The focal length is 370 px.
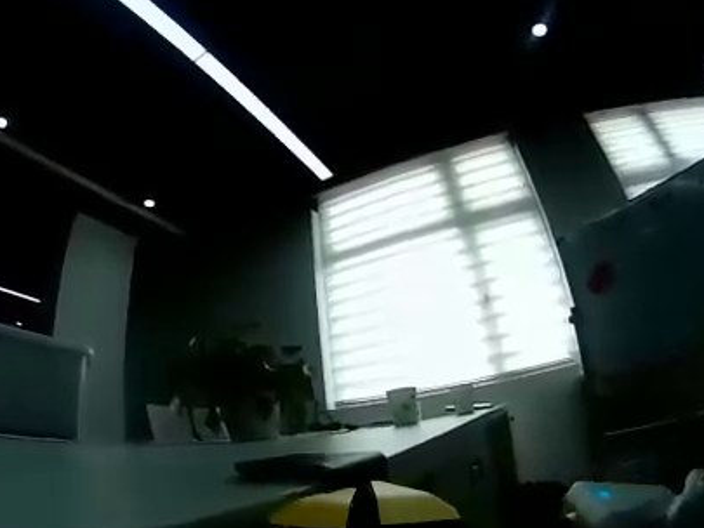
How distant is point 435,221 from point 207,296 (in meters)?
2.001

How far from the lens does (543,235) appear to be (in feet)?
6.859

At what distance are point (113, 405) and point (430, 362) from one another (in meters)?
2.510

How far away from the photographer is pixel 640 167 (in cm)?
190.6

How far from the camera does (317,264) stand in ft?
8.781

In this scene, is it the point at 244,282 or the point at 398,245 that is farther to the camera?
the point at 244,282

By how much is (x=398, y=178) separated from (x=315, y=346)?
54.29 inches

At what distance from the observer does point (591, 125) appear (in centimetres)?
217.1

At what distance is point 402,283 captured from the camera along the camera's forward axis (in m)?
2.395

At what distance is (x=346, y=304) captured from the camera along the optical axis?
8.284 feet

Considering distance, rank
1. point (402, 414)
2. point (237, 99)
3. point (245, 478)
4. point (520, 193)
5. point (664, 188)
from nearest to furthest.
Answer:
point (245, 478)
point (402, 414)
point (664, 188)
point (237, 99)
point (520, 193)

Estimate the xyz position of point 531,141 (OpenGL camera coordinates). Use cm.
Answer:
(126.9, 91.9, -233.2)

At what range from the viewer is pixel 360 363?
2.322 meters

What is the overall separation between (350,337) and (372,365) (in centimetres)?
25.5

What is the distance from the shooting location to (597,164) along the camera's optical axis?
6.741 feet

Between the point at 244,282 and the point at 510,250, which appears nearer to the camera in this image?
the point at 510,250

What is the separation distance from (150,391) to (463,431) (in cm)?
323.1

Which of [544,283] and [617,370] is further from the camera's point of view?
[544,283]

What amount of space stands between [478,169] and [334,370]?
1724 millimetres

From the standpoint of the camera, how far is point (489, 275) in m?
2.160

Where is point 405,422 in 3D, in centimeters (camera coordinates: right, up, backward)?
(11.7, -34.5, -74.4)

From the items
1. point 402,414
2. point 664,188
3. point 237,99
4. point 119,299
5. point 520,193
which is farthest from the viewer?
point 119,299

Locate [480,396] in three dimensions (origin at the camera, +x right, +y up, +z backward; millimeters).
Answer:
(740, -750, -1920)
